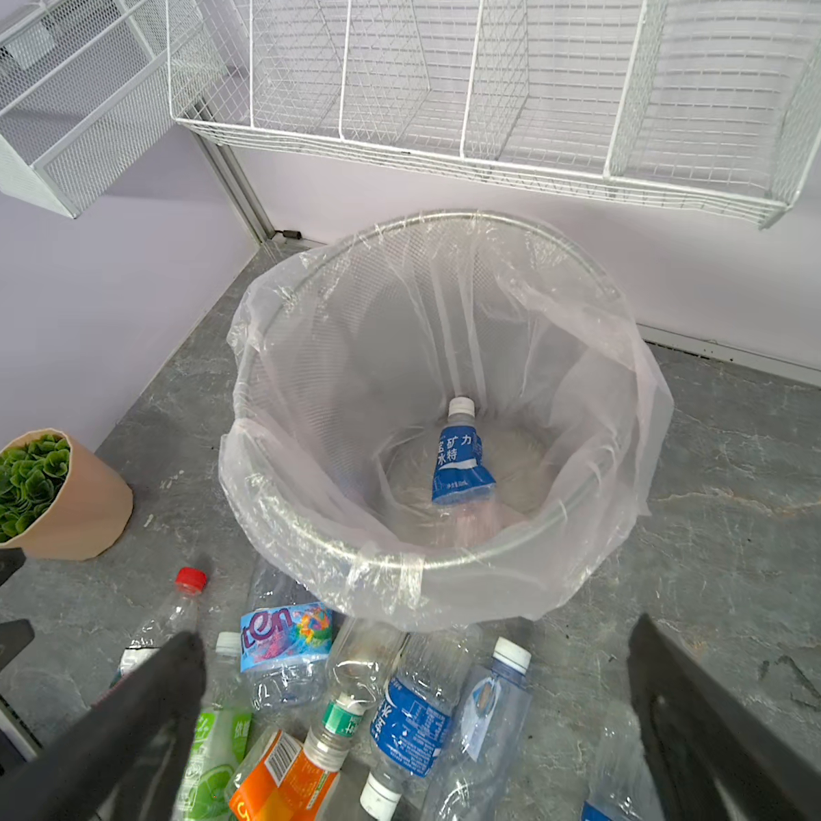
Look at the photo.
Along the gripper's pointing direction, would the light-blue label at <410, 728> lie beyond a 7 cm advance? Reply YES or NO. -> YES.
